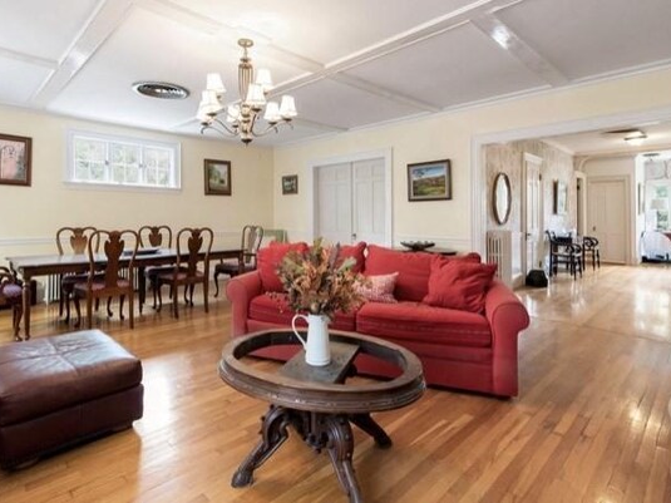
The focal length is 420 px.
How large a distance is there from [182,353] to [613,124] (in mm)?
4658

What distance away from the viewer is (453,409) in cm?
252

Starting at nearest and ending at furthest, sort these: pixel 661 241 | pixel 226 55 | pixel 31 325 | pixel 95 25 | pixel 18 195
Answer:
1. pixel 95 25
2. pixel 226 55
3. pixel 31 325
4. pixel 18 195
5. pixel 661 241

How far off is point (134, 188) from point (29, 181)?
1302mm

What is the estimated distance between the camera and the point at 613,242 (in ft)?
32.8

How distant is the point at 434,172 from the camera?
5.71 meters

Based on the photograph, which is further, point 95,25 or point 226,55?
point 226,55

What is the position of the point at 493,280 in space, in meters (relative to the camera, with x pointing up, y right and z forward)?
(-0.22, 1.20, 3.18)

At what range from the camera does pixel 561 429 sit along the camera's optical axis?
2.26 m

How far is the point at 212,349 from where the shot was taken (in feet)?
12.0

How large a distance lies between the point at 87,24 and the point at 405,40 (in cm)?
240

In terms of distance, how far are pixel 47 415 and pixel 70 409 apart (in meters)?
0.10

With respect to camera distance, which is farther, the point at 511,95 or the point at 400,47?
the point at 511,95

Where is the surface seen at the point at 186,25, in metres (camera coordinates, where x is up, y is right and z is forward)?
(1.64, -1.09, 3.06)

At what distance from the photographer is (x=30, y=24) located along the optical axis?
3083 millimetres

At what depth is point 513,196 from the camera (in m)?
6.50

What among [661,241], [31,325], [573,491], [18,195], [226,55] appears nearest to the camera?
[573,491]

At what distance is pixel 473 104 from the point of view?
520 centimetres

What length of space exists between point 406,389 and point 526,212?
240 inches

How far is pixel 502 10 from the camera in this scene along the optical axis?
291 cm

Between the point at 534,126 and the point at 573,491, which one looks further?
the point at 534,126

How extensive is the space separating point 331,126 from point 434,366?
457 centimetres

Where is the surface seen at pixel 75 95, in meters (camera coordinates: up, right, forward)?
(1.76, -2.95, 4.78)
